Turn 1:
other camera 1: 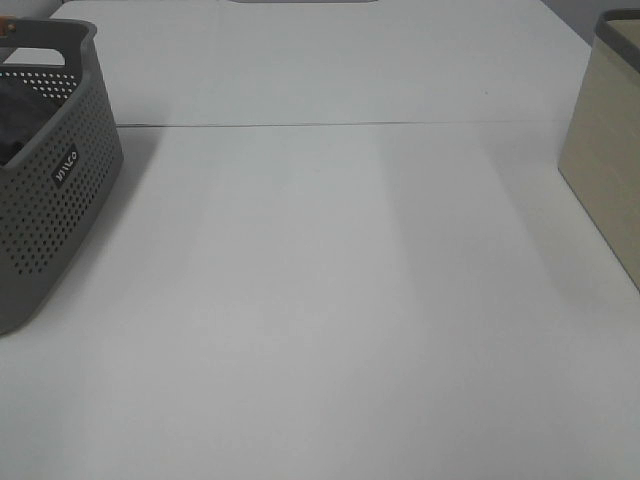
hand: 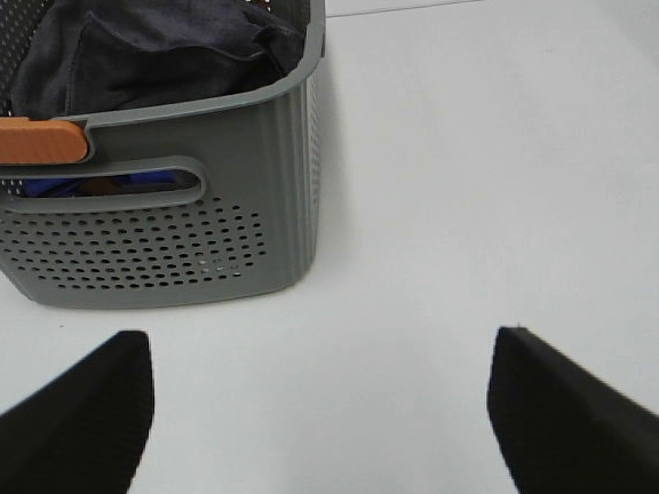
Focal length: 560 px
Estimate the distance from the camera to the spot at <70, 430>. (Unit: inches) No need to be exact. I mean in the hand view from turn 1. 3
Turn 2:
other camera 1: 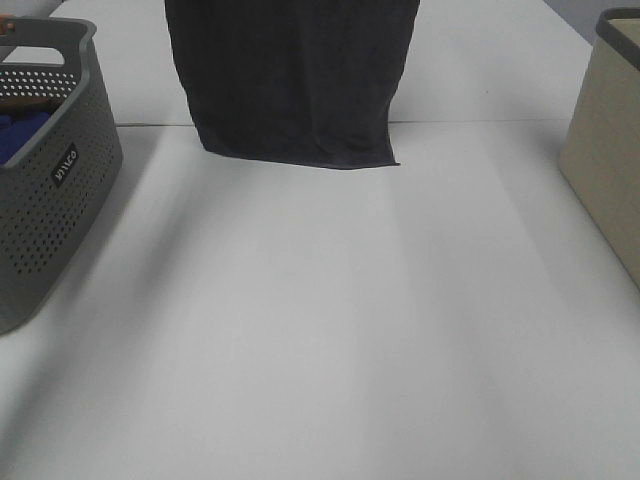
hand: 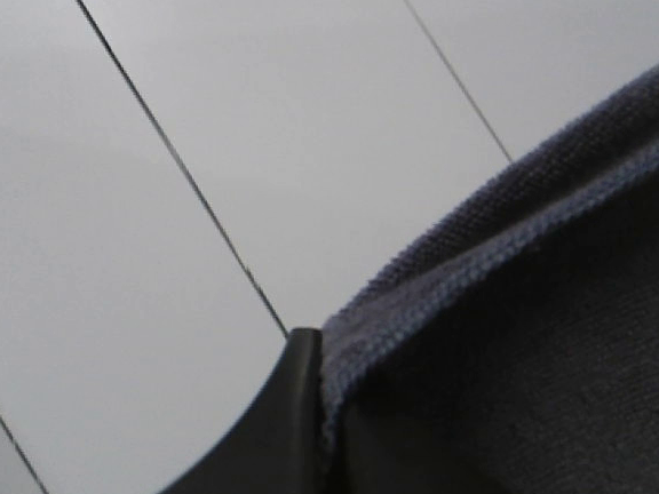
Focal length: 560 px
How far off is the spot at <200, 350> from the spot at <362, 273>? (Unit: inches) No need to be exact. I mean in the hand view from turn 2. 9
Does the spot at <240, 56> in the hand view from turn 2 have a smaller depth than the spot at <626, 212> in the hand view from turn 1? nope
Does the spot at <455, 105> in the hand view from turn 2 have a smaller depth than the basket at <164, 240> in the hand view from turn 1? nope
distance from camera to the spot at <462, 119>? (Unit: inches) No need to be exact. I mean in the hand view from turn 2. 31
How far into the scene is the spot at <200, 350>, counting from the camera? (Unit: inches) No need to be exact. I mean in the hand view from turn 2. 29
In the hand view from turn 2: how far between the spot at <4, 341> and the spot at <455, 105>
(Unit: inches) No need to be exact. 26
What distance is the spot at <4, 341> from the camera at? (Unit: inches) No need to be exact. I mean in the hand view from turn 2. 27
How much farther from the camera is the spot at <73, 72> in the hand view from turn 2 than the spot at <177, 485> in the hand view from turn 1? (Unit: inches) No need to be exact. 14
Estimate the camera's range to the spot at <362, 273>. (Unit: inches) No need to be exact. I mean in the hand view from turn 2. 30
